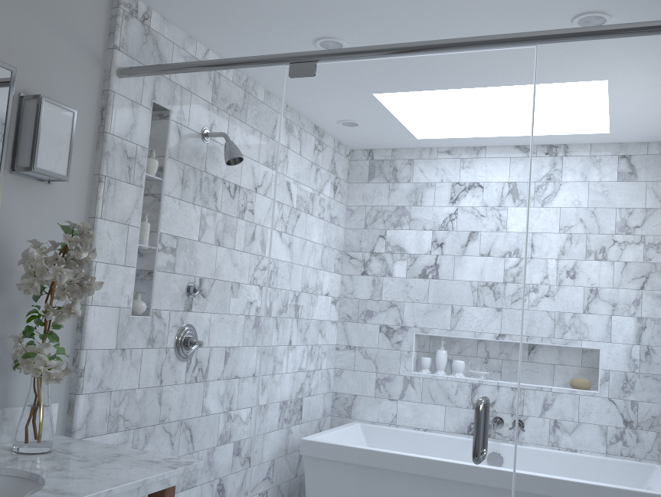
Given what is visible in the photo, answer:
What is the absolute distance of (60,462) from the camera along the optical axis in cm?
200

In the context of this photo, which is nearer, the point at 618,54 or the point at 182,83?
the point at 618,54

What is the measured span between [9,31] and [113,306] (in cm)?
345

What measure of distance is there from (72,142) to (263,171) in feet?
13.8

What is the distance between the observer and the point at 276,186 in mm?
6551

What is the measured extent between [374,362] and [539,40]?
4.50 m

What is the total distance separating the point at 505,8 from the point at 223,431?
12.3 feet

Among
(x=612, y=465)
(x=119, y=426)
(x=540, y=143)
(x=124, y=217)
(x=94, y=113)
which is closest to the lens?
(x=94, y=113)

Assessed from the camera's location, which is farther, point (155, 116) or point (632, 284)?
point (155, 116)

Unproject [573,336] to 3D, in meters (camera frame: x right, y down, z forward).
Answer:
(2.12, 0.77, 5.90)

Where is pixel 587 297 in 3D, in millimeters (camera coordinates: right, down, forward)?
(2307, 443, 6056)

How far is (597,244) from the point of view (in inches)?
248

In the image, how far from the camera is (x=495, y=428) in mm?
5462

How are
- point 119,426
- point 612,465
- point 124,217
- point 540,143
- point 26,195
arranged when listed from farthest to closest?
point 540,143 → point 124,217 → point 612,465 → point 119,426 → point 26,195

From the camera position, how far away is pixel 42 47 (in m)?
2.32

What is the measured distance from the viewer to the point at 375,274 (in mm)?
6644

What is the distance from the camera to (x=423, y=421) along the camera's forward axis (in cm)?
577

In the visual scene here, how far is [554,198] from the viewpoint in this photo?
6.61 m

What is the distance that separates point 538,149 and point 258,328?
3.41 metres

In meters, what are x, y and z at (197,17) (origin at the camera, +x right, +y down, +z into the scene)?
(-0.55, -0.95, 2.83)

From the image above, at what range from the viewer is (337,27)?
282 centimetres

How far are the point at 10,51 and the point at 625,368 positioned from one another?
5.23 metres

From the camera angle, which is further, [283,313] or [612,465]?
[283,313]
